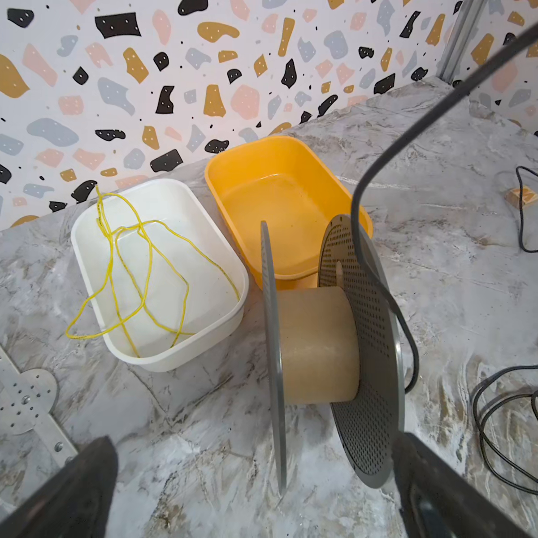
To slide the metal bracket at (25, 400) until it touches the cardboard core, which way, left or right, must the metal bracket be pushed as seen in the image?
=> right
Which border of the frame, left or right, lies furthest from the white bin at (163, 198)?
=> right
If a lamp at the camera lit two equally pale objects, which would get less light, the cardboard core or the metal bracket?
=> the metal bracket
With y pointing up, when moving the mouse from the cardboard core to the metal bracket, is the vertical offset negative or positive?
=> negative
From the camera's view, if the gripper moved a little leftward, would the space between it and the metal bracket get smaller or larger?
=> smaller
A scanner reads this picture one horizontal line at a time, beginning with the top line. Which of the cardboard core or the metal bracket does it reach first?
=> the cardboard core
